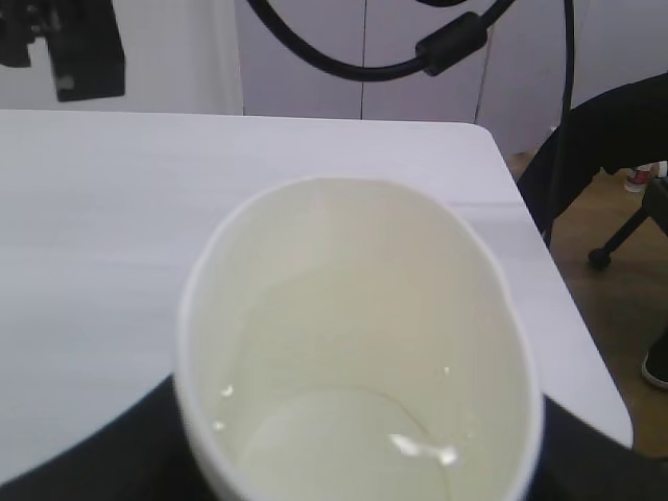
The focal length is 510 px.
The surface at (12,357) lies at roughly 28cm from the camera.
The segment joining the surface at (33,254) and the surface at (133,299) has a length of 9cm.
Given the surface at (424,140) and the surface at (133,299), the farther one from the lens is the surface at (424,140).
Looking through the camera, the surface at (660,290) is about 125cm away.
